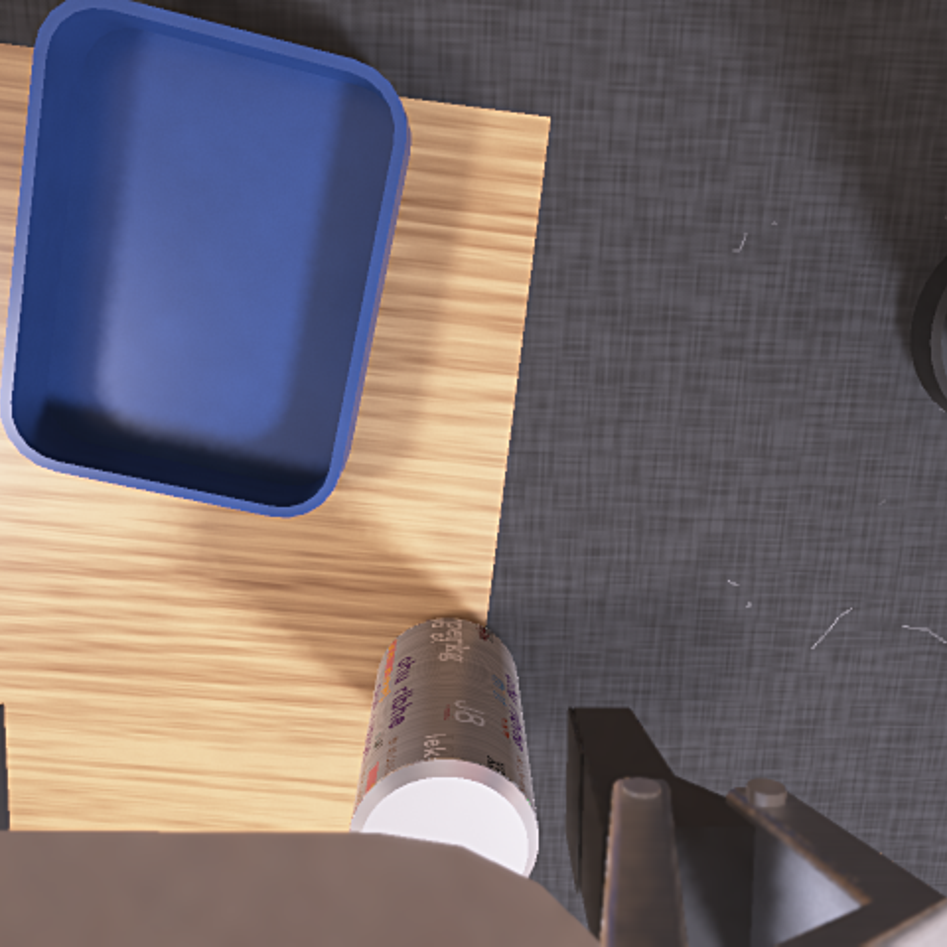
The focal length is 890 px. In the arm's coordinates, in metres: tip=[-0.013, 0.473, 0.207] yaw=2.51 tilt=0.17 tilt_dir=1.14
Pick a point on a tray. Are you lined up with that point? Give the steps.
Tray: pixel (198, 257)
Spot straight below the gripper: (394, 428)
Error right in the image ~ -0.078 m
Error up in the image ~ 0.073 m
Image right, in the arm's axes = (cos(yaw), sin(yaw)) = (cos(2.51), sin(2.51)) = (-0.807, 0.590)
Image up, in the arm's axes = (-sin(yaw), cos(yaw)) = (-0.590, -0.807)
Move = error right * image right + error up * image up = -0.078 * (-0.807, 0.590) + 0.073 * (-0.590, -0.807) = (0.020, -0.105) m
New position = tip + move = (-0.013, 0.473) + (0.020, -0.105) = (0.007, 0.368) m
Length of the move = sqrt(0.020**2 + (-0.105)**2) = 0.107 m
Lined up (within 0.02 m)? 0.107 >= 0.02, so no
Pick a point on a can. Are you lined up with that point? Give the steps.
Can: pixel (448, 746)
Spot straight below the gripper: (394, 428)
Error right in the image ~ 0.024 m
Error up in the image ~ -0.088 m
Image right, in the arm's axes = (cos(yaw), sin(yaw)) = (cos(2.51), sin(2.51)) = (-0.807, 0.590)
Image up, in the arm's axes = (-sin(yaw), cos(yaw)) = (-0.590, -0.807)
Move = error right * image right + error up * image up = 0.024 * (-0.807, 0.590) + (-0.088) * (-0.590, -0.807) = (0.033, 0.085) m
New position = tip + move = (-0.013, 0.473) + (0.033, 0.085) = (0.020, 0.558) m
Length of the move = sqrt(0.033**2 + 0.085**2) = 0.091 m
Lined up (within 0.02 m)? 0.091 >= 0.02, so no
